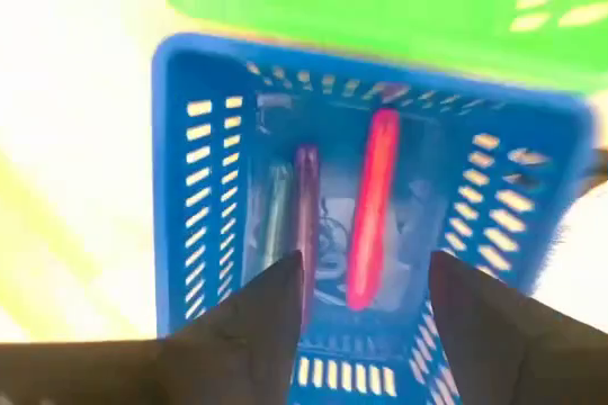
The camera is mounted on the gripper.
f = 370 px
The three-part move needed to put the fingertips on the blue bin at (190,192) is 5 cm to the left, 2 cm up and 1 cm forward.
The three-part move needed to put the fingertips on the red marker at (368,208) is 0 cm to the right, 0 cm up and 5 cm forward.
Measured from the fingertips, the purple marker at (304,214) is 5 cm away.
